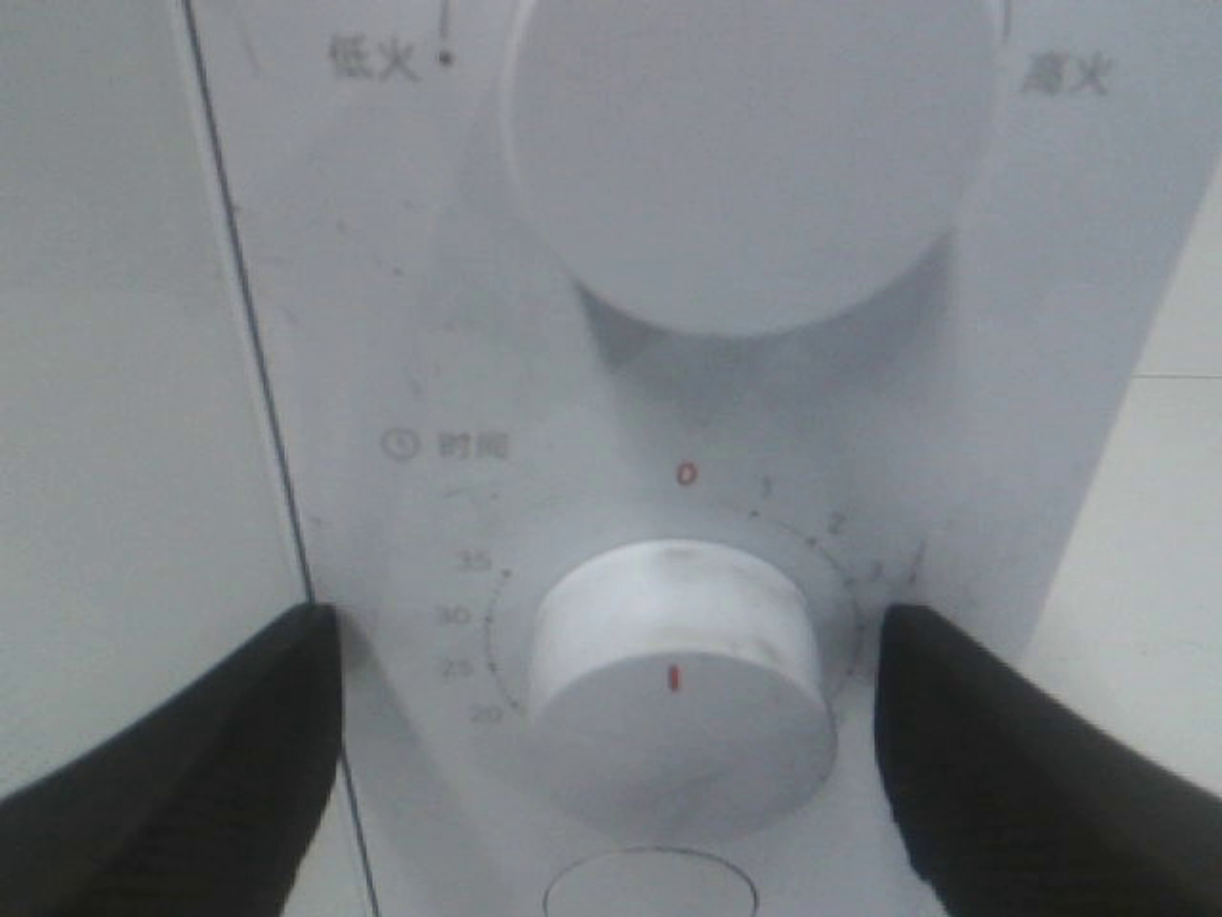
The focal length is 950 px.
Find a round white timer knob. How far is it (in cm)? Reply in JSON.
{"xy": [680, 721], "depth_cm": 10.9}
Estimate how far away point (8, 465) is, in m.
0.111
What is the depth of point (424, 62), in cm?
8.5
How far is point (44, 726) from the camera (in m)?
0.136
